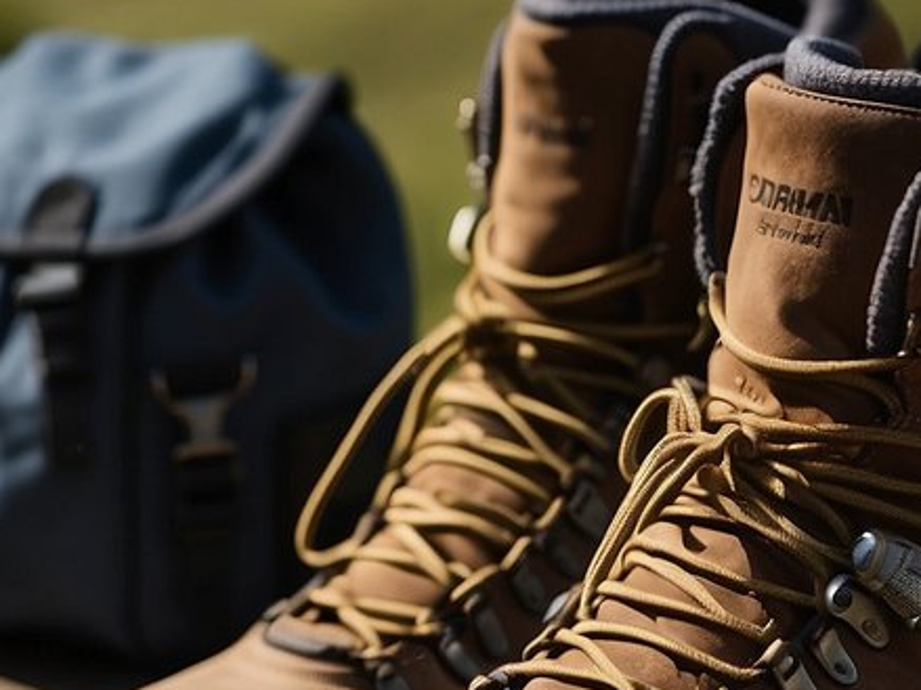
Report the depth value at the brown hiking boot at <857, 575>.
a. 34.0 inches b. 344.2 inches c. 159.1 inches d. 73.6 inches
a. 34.0 inches
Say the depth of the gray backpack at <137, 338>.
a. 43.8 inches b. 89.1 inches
a. 43.8 inches
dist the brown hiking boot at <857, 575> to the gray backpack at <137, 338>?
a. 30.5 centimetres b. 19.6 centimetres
a. 30.5 centimetres
